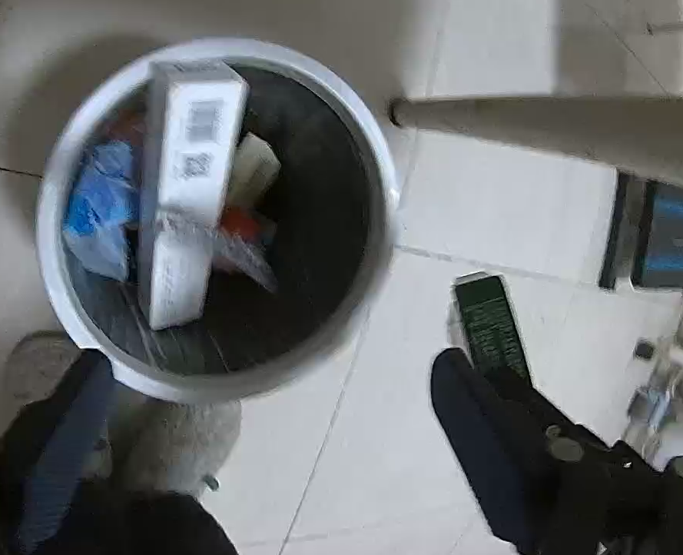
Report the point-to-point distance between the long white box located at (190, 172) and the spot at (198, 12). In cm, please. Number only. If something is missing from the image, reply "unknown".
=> 29.4
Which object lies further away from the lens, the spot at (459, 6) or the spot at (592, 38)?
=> spot at (592, 38)
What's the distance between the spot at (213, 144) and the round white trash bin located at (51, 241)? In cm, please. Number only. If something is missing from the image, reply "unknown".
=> 12.0
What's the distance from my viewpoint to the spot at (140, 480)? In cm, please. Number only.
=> 52.9
